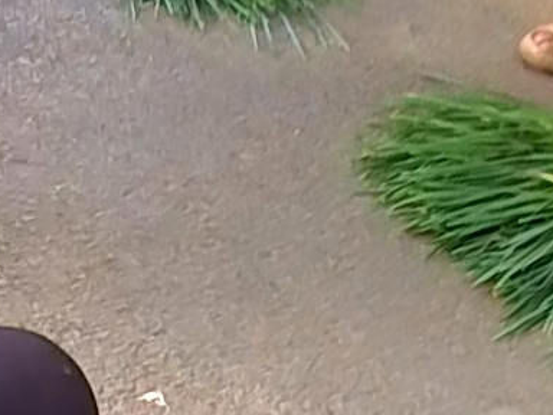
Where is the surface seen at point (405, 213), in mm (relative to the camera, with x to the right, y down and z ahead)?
(201, 14, 1441)

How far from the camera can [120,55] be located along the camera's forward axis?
2.099 m

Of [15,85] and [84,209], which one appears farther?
[15,85]

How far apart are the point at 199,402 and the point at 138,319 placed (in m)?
0.175

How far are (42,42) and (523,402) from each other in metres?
1.693

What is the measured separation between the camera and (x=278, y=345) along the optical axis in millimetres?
1163

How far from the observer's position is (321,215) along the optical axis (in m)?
1.443

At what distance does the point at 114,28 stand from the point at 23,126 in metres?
0.745

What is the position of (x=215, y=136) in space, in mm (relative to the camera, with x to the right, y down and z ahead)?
(-116, -130, 1642)

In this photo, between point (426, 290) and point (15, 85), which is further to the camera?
point (15, 85)

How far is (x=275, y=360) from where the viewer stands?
3.727ft

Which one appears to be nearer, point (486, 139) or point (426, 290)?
point (426, 290)

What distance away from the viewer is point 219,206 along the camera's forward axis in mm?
1450

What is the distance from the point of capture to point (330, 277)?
1.302 metres

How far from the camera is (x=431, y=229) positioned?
4.617 feet

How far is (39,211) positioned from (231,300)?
0.392 metres

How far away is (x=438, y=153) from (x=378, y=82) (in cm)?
29.7

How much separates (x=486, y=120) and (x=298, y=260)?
460mm

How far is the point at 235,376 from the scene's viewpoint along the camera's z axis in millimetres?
1103

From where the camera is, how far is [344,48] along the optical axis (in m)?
1.956

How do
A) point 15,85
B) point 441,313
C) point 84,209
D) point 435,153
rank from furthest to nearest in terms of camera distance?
point 15,85
point 435,153
point 84,209
point 441,313

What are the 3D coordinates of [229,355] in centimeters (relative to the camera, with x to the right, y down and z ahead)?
(-6.1, 19.3, 113.5)

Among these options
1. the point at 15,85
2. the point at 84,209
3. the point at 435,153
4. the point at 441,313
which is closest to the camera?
the point at 441,313
